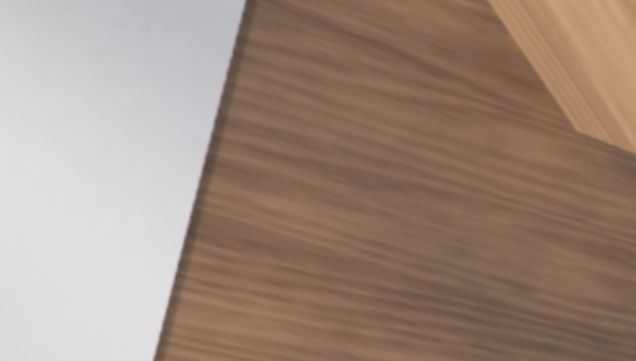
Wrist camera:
> how far away is pixel (564,335) from the camera in this shot
(A) 0.24 m
(B) 0.15 m
(A)
> how far away is the block near (623,23) from the camera in this shot
(A) 0.12 m
(B) 0.17 m
(B)
> how far away is pixel (61,202) from the camera in this shot
(A) 0.23 m
(B) 0.35 m
(C) 0.54 m
(A)
